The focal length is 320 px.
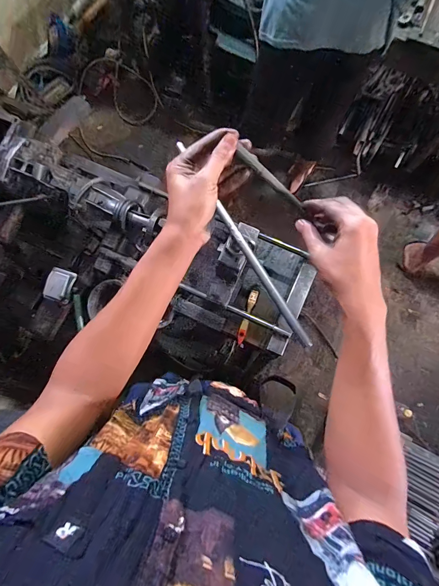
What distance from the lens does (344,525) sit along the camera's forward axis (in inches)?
11.43

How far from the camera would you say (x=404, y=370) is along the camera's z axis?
1473 mm

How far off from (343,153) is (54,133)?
1268 millimetres

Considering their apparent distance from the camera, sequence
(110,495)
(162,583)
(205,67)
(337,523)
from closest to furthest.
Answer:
1. (162,583)
2. (110,495)
3. (337,523)
4. (205,67)

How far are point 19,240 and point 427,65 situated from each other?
1.69 metres

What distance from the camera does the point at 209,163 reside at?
0.35 m

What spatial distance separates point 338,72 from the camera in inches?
53.76

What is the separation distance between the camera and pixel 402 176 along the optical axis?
61.21 inches

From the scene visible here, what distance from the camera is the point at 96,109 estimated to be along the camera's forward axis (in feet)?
5.62

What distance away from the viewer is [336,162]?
5.218 feet

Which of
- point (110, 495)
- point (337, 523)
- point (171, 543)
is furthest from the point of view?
point (337, 523)

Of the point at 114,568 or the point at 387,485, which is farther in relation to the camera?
the point at 387,485

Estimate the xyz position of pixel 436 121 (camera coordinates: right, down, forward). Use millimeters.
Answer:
(947, -747, 1403)

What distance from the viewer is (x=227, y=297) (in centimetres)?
78.4

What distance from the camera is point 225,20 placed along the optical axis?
4.606 ft

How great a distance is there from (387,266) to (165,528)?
166.8 cm

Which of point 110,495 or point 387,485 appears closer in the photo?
point 110,495

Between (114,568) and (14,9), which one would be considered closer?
(114,568)

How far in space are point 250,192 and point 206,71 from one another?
2.103 feet

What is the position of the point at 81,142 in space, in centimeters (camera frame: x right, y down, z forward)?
(-71.7, -77.8, 166.7)

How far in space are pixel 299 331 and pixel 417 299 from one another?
1.26 meters

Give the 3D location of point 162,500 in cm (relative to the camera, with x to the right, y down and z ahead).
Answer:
(-4.6, 16.9, 26.2)

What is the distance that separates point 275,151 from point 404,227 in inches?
30.51
